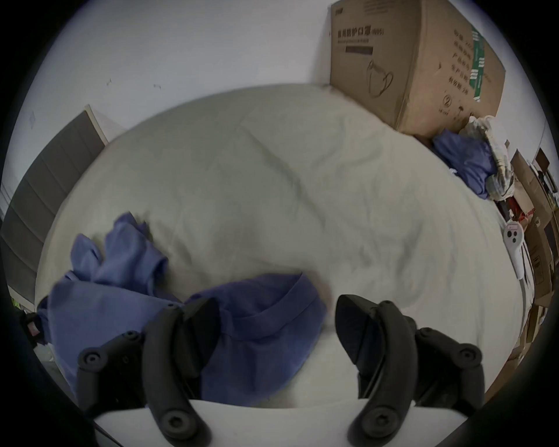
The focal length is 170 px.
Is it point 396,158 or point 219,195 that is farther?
point 396,158

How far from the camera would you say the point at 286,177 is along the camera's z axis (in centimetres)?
20.8

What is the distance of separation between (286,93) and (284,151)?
0.436 metres

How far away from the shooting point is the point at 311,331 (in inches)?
3.46

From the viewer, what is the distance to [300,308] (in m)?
0.094

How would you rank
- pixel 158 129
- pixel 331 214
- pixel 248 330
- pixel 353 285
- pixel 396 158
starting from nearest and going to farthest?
pixel 248 330 < pixel 353 285 < pixel 331 214 < pixel 396 158 < pixel 158 129

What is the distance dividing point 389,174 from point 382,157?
0.049m

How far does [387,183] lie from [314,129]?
6.99 inches

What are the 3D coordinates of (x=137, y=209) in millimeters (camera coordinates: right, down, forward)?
(-224, -23, 198)

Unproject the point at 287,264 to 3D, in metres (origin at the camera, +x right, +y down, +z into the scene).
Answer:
(0.007, 0.036, 0.145)

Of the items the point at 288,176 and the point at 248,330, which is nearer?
the point at 248,330

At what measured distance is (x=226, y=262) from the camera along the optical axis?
0.149 meters

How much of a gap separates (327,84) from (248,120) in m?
0.676

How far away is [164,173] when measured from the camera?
24.1 centimetres

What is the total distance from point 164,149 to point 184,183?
0.193m

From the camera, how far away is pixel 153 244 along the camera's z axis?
0.532 ft

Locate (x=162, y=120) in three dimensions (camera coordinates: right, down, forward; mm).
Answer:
(-503, -443, 497)

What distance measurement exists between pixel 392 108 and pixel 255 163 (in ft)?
1.353

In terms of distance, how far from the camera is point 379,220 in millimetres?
165

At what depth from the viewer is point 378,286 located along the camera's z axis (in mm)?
126

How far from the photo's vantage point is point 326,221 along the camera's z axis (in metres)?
0.167

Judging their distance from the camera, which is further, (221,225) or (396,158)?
(396,158)

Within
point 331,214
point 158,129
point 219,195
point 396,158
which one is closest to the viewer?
point 331,214
